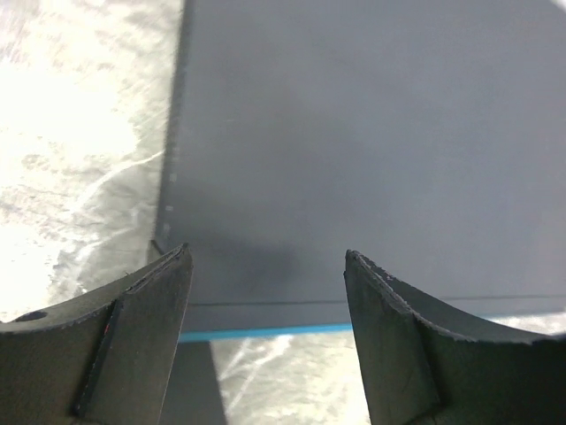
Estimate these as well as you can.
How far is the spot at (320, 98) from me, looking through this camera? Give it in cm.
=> 20.5 cm.
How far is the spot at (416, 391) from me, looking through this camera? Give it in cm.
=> 7.0 cm.
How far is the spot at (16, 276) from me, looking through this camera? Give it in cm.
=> 18.2 cm.
